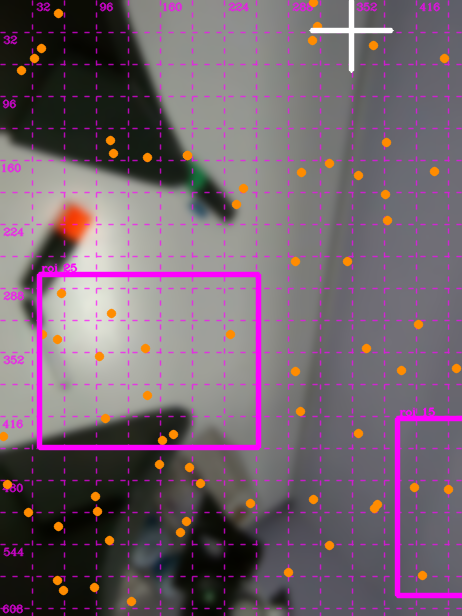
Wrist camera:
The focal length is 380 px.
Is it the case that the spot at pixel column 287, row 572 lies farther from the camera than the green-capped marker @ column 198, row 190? yes
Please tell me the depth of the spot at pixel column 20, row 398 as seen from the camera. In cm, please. About 44.0 centimeters from the camera.
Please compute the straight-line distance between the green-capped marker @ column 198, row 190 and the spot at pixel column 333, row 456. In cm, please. 67.1 centimeters or so.
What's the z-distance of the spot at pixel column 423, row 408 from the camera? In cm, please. Approximately 65.2 centimeters.
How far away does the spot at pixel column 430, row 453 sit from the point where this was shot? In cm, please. It's roughly 65.6 centimeters from the lens.
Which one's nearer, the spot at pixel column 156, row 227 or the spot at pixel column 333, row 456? The closer one is the spot at pixel column 156, row 227.
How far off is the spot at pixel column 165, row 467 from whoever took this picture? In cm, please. Approximately 11.0 centimeters.
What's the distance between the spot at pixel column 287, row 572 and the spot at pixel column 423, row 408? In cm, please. My estimate is 50.4 centimeters.
